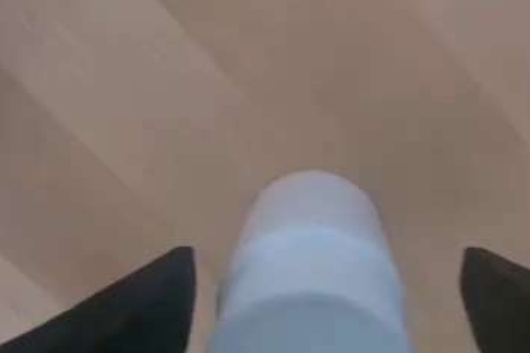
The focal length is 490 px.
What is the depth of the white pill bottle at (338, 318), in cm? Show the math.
Real size: about 3.2 cm
Edges: (216, 318), (406, 318)
Size in the image = 406 - 216 = 190 px
Distance from the camera = focal length * real size / size in the image = 490 * 3.2 / 190 = 8.3 cm
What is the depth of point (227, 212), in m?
0.149
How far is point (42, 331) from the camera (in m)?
0.066
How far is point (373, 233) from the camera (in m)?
0.114
